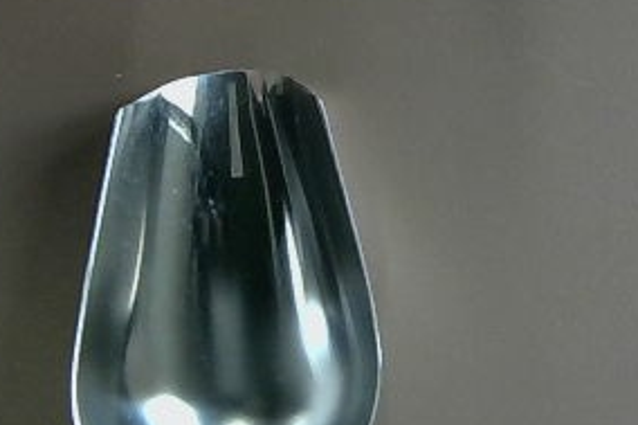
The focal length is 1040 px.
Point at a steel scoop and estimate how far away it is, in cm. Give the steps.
Location: (225, 345)
Edges: (78, 320), (379, 363)
Size in pixels = sqrt((379 - 78)**2 + (363 - 320)**2) = 304 px
Real size ~ 9.6 cm
Distance from the camera = focal length * real size / size in pixels = 1040 * 9.6 / 304 = 32.8 cm
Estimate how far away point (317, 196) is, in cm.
33.9
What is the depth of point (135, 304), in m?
0.333
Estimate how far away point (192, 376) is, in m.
0.333
